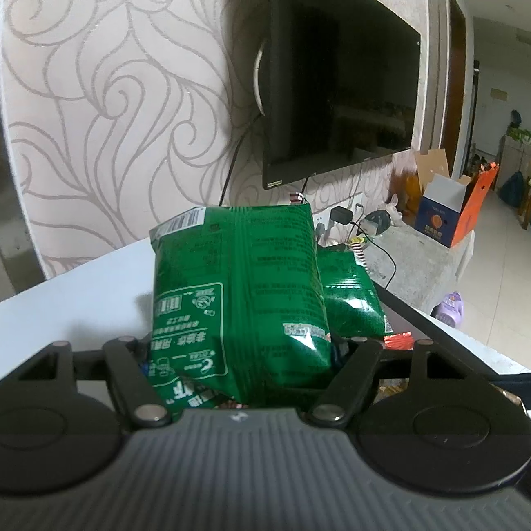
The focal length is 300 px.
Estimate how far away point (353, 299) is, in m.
0.224
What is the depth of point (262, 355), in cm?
9.4
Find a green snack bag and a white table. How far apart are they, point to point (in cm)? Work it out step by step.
Green snack bag: pixel (236, 294), depth ~ 10.7 cm
White table: pixel (32, 311), depth ~ 29.1 cm
Gap across the image ~ 24.9 cm
Depth gap = 29.1 - 10.7 = 18.4 cm
Distance = sqrt(gap across the image**2 + depth gap**2) = sqrt(24.9**2 + 18.4**2) = 31.0 cm
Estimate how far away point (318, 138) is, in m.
0.681
